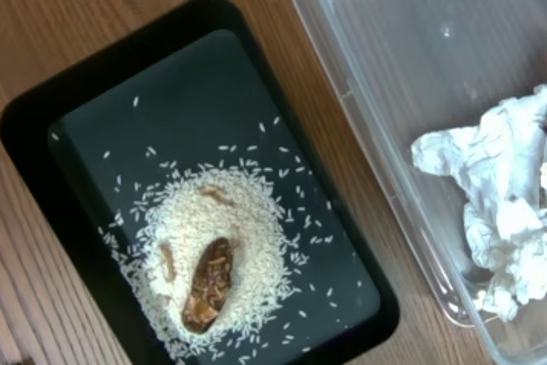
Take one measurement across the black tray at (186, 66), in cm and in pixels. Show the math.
Physical size ≈ 19.0 cm
Edge pixels: (85, 283), (312, 156)
Size in pixels = √((312 − 85)² + (283 − 156)²) = 260 px
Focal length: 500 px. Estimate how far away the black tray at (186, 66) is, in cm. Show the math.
Distance from the camera = focal length × physical size ÷ size in pixels = 500 × 19.0 ÷ 260 = 36.5 cm
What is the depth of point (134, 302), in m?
0.377
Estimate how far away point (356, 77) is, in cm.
35.7
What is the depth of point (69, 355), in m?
0.383
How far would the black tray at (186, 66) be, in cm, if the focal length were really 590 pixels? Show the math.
Distance from the camera = focal length × physical size ÷ size in pixels = 590 × 19.0 ÷ 260 = 43.1 cm
